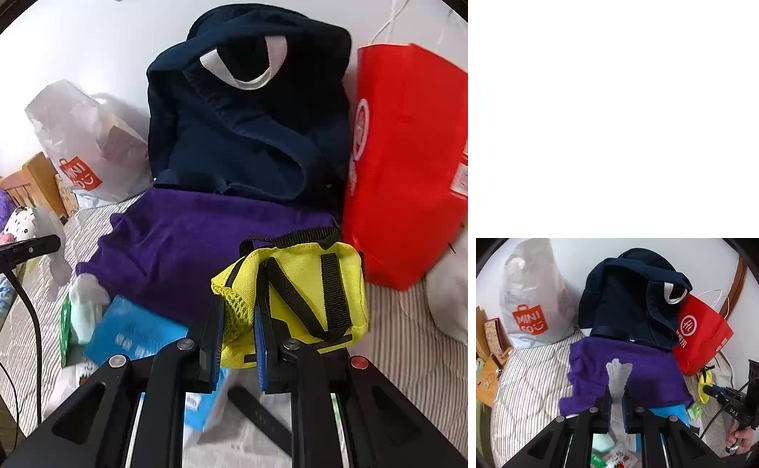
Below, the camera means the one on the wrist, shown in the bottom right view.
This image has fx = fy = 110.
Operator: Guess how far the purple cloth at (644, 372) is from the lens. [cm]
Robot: Approx. 32.7 cm.
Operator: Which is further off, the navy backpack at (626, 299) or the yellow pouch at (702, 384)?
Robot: The navy backpack.
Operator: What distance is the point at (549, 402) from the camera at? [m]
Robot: Approx. 0.203 m.
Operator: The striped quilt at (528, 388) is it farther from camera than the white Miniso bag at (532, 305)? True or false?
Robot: True.
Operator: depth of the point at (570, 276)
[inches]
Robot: Approx. 10.8 in.
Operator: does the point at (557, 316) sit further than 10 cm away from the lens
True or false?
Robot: True.
